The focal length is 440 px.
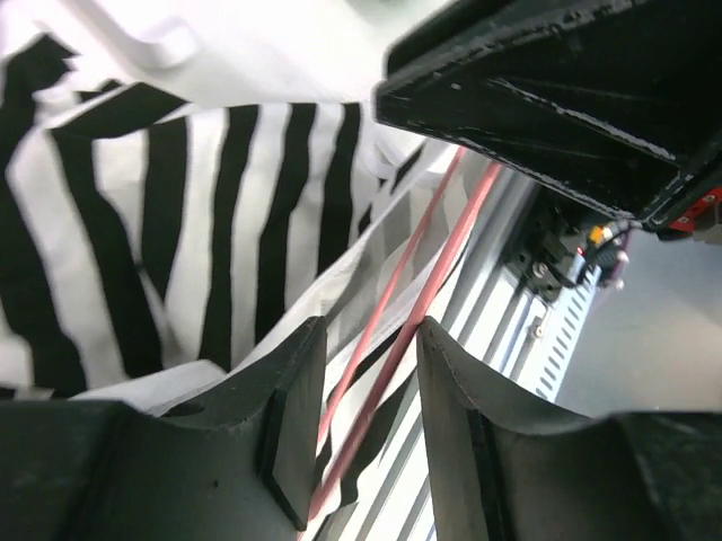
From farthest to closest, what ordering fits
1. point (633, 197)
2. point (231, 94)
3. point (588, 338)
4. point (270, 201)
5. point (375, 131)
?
1. point (588, 338)
2. point (375, 131)
3. point (231, 94)
4. point (270, 201)
5. point (633, 197)

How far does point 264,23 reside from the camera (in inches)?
11.33

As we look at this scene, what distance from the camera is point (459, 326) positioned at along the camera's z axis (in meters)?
0.341

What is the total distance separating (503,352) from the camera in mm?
358

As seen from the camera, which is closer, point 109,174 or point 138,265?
point 109,174

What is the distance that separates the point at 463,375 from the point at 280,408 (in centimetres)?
3.9

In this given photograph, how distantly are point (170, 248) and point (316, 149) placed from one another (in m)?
0.115

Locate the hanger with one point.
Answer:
(441, 268)

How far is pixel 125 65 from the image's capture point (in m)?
0.241

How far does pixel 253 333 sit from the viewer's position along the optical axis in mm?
242

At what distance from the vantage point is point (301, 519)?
0.337 ft

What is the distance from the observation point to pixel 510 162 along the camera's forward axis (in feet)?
0.407

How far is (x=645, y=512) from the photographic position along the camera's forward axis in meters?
0.030

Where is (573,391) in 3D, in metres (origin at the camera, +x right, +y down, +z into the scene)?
(0.186, 0.109, 0.394)

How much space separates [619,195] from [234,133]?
7.28 inches

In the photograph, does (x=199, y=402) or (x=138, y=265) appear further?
(x=138, y=265)

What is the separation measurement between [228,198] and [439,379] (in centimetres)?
16.5

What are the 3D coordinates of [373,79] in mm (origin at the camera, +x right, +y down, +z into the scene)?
(5, -143, 328)
